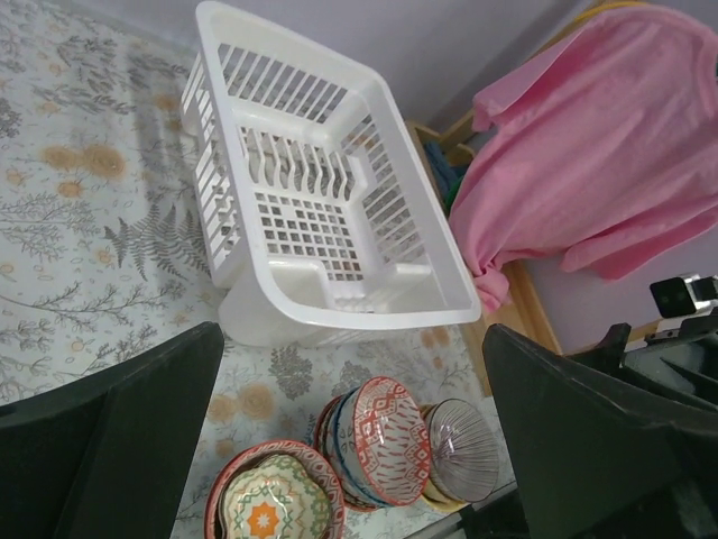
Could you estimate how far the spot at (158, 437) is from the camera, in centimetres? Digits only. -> 10.4
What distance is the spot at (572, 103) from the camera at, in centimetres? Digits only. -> 63.9
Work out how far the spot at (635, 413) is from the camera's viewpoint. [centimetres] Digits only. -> 7.3
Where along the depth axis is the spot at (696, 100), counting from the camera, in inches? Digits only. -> 23.8
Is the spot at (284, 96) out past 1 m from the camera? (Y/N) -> N.
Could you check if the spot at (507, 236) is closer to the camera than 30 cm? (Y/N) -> N.
